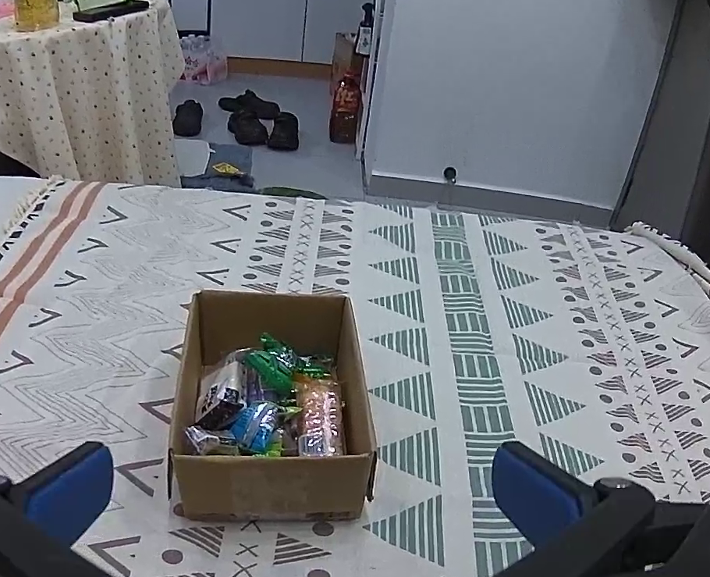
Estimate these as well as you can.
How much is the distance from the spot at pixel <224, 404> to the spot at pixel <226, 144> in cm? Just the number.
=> 180.2
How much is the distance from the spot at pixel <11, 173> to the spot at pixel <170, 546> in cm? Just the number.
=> 99.1
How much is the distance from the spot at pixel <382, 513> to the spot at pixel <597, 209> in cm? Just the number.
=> 179.2
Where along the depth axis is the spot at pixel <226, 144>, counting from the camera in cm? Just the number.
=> 213.2
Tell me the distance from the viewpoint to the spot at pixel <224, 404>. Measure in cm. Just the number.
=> 49.4
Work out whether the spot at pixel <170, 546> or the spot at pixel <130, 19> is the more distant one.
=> spot at pixel <130, 19>
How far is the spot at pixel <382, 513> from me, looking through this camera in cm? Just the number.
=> 48.6
